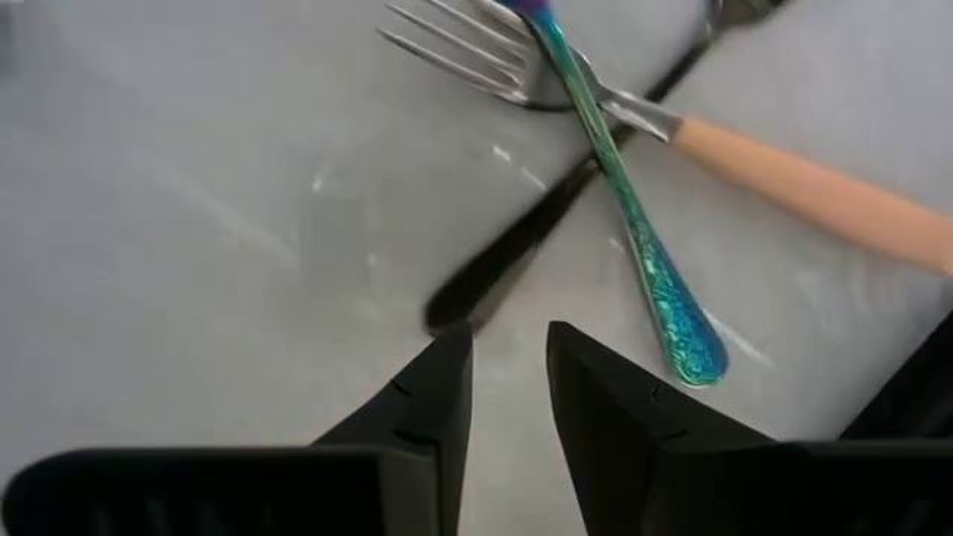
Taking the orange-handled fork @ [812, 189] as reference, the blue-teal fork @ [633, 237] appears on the left side in the photo.
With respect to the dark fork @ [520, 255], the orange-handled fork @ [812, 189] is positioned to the right in the frame.
